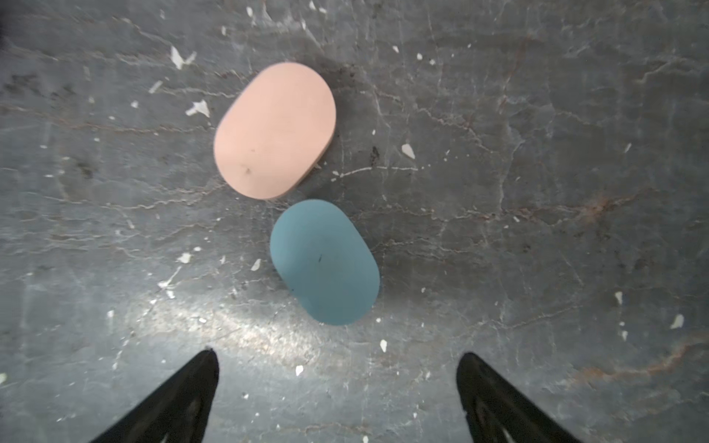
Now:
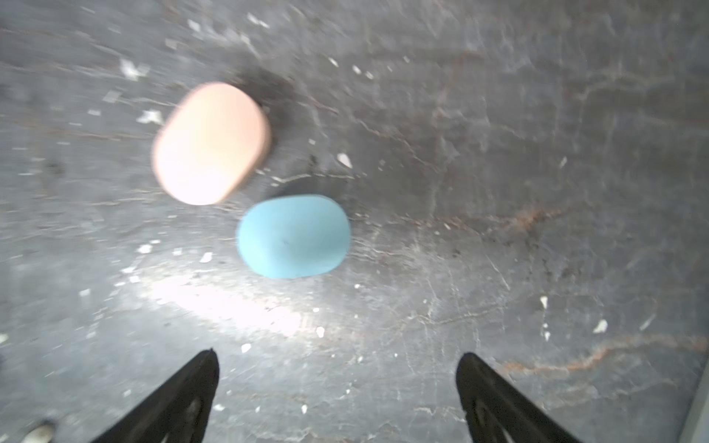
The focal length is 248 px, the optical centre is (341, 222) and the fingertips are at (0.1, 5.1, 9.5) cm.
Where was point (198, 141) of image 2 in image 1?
[264, 124]
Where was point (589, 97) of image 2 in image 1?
[648, 82]
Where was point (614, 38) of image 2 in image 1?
[666, 24]
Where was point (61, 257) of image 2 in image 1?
[84, 272]
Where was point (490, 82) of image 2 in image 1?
[552, 68]
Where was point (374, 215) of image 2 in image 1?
[440, 209]
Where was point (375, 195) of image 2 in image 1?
[441, 187]
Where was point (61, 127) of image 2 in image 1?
[95, 121]
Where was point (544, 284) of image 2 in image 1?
[617, 278]
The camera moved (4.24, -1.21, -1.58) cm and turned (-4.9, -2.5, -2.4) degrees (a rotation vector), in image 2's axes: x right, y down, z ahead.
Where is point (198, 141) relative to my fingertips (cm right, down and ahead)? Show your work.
Same point in image 1: (264, 124)
Lens distortion: small
With the camera's turn undone = (264, 124) rotated by (4.9, 2.5, 2.4) degrees = (278, 97)
Shift in x = 278 − 198 = 80 px
Pixels from centre = 278 − 341 = -63 px
Depth = (focal length × move right − pixels from centre × move ahead) / shift = (248 × 4.24 − (-63) × (-1.58)) / 80 = (1051.52 − 99.54) / 80 = 951.98 / 80 = 11.9 cm
Right of the camera ≈ -6.9 cm
Down from the camera ≈ -3.6 cm
Offset = (right, down, depth) − fingertips = (-6.9, -3.6, 11.9) − (0.1, 5.1, 9.5) = (-7.0, -8.7, 2.4) cm
Between the fingers? no
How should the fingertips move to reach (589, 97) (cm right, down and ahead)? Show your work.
Same point in image 1: (648, 82)
Lens distortion: small
With the camera's turn undone = (648, 82) rotated by (4.9, 2.5, 2.4) degrees = (702, 58)
Shift in x = 702 − 589 = 113 px
Pixels from centre = 702 − 341 = 361 px
Depth = (focal length × move right − pixels from centre × move ahead) / shift = (248 × 4.24 − 361 × (-1.58)) / 113 = (1051.52 − (-570.38)) / 113 = 1621.9 / 113 = 14.4 cm
Right of the camera ≈ 14.5 cm
Down from the camera ≈ -6.7 cm
Offset = (right, down, depth) − fingertips = (14.5, -6.7, 14.4) − (0.1, 5.1, 9.5) = (14.4, -11.8, 4.9) cm
Between the fingers? no
